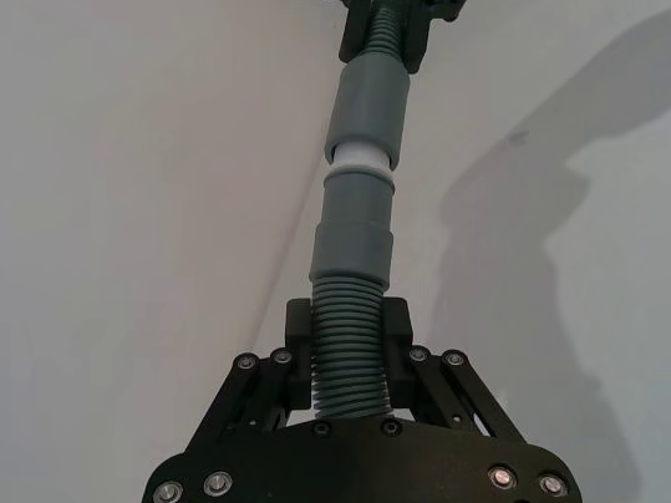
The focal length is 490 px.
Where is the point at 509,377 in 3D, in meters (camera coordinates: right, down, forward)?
(0.103, 0.074, 0.288)

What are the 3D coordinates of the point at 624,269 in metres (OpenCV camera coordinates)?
(0.176, 0.011, 0.298)

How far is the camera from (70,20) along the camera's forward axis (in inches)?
19.19

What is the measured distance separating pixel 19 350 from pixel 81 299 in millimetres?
64

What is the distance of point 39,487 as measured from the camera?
1.087ft

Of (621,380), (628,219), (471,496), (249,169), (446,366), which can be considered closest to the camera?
(471,496)

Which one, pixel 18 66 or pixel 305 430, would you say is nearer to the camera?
pixel 305 430

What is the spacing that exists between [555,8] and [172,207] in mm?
492

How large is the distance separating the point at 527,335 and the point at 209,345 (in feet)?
1.028

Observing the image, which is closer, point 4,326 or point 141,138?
point 4,326

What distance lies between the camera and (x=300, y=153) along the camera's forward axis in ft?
2.353

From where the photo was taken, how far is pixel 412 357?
0.468ft

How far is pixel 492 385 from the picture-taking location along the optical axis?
0.291 metres

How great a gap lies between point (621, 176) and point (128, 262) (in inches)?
16.26

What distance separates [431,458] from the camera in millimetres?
100

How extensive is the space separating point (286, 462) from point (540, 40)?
0.579m

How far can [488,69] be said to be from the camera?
1.939ft

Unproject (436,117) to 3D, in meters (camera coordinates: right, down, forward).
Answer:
(0.123, -0.163, 0.601)

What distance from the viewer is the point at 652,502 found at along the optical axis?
203 mm

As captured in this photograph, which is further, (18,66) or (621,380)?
(18,66)

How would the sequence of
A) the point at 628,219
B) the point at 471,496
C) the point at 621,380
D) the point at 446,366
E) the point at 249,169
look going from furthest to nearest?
the point at 249,169 > the point at 628,219 > the point at 621,380 > the point at 446,366 > the point at 471,496

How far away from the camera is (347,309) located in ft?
0.498

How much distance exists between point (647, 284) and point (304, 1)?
0.794m
